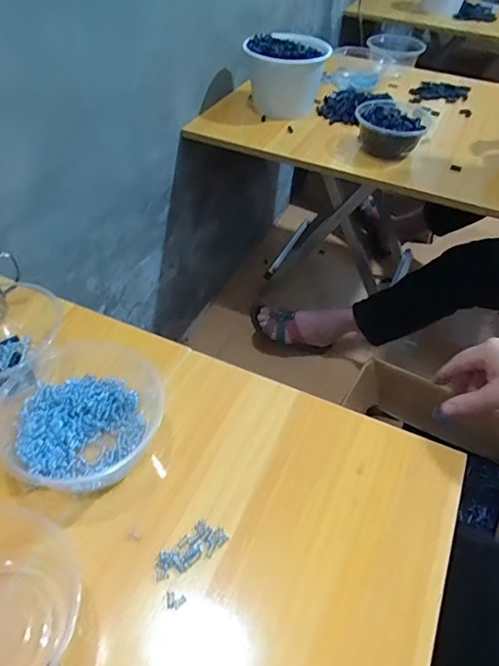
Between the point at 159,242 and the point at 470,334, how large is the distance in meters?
0.859

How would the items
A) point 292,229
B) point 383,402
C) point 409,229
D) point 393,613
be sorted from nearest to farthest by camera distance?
point 393,613 < point 383,402 < point 409,229 < point 292,229

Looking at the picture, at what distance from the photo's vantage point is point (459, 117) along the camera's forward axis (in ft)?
3.277

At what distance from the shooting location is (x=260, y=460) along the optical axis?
1.548 ft

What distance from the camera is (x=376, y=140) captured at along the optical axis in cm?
86.0

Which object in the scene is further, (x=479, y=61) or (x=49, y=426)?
(x=479, y=61)

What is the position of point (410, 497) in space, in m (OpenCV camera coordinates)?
(0.145, 0.148, 0.443)

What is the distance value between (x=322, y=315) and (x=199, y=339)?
0.983ft

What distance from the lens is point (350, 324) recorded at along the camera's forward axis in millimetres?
1128

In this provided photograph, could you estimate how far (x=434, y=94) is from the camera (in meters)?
1.073

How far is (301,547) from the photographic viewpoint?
0.446 meters

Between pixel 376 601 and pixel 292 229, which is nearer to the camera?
pixel 376 601

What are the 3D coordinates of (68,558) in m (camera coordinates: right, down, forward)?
(-0.143, 0.179, 0.389)

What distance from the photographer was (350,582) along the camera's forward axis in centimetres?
43.4

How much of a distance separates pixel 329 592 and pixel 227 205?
1012 millimetres

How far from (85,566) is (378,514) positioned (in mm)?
254

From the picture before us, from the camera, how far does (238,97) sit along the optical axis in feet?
3.237

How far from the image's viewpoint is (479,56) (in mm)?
1660

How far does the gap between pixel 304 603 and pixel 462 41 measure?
1.709m

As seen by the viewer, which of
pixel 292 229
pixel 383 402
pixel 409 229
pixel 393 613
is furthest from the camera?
pixel 292 229

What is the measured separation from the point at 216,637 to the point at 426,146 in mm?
836

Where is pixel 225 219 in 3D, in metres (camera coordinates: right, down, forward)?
(-0.061, -0.297, 1.281)

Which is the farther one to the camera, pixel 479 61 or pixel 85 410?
pixel 479 61
